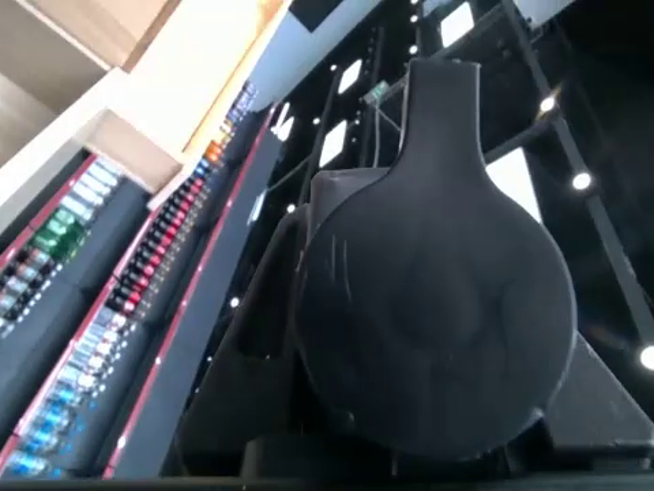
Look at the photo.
<question>Tell me how far into the scene the surface at (x=136, y=141) sits, measured from the camera. Use millimetres.</question>
<answer>836 mm</answer>
<question>Please determine how far apart the surface at (x=36, y=23) and the surface at (x=63, y=36) are. Use millimetres.</question>
<answer>39 mm</answer>
<question>In this picture, how far from the camera is the surface at (x=36, y=23), in millimetres?</question>
<answer>697 mm</answer>
